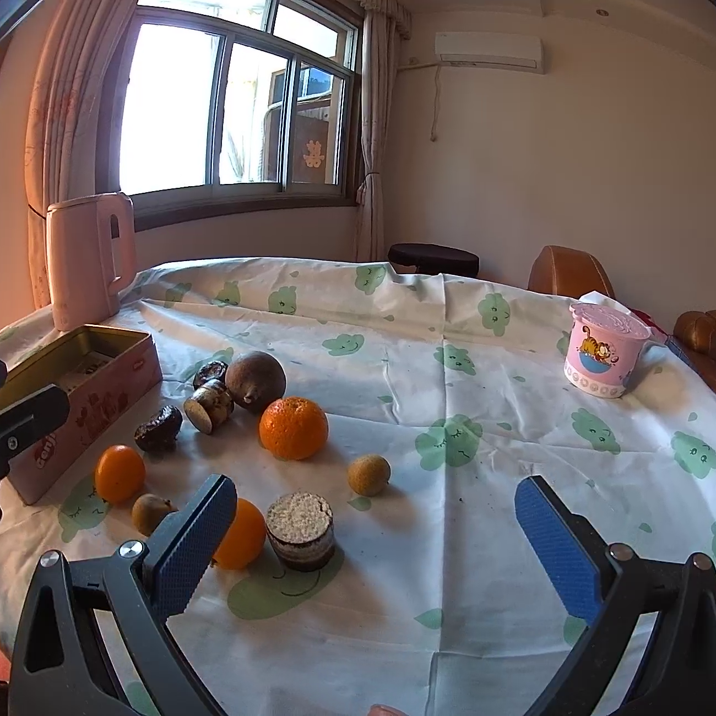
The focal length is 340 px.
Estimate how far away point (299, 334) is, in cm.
39.7
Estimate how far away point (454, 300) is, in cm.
43.1
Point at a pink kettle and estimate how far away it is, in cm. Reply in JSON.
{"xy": [96, 269], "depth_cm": 38.4}
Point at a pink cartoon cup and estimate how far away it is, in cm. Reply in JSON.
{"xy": [607, 339], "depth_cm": 29.2}
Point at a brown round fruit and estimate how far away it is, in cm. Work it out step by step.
Pixel: (255, 376)
Edges: (233, 398), (278, 361)
Size in the image = √((278 - 233)² + (398 - 361)²) = 58 px
Actual size ≈ 4.5 cm
Depth = focal length · actual size / size in the image = 340 · 4.5 / 58 = 26.4 cm
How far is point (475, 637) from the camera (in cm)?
11.9
